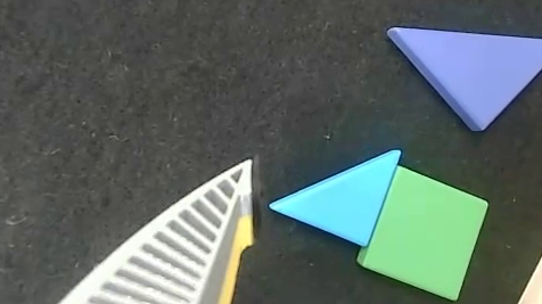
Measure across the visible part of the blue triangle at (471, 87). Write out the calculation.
Real size ≈ 3.2 cm
Opposite edges: (469, 126), (476, 34)
Size in pixels = √((476 − 469)² + (126 − 34)²) = 92 px
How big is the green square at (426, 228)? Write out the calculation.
Real size ≈ 3.3 cm
Opposite edges: (405, 281), (444, 185)
Size in pixels = √((444 − 405)² + (281 − 185)²) = 104 px
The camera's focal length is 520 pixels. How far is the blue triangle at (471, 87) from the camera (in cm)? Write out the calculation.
Depth = focal length × real size ÷ size in pixels = 520 × 3.2 ÷ 92 = 18.1 cm
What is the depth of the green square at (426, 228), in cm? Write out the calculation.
Depth = focal length × real size ÷ size in pixels = 520 × 3.3 ÷ 104 = 16.5 cm
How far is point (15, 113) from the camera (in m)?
0.161
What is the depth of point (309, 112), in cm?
17.5
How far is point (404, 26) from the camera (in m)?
0.183
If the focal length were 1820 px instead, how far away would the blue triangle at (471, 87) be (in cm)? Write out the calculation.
Depth = focal length × real size ÷ size in pixels = 1820 × 3.2 ÷ 92 = 63.3 cm
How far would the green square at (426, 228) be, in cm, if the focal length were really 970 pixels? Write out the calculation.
Depth = focal length × real size ÷ size in pixels = 970 × 3.3 ÷ 104 = 30.8 cm
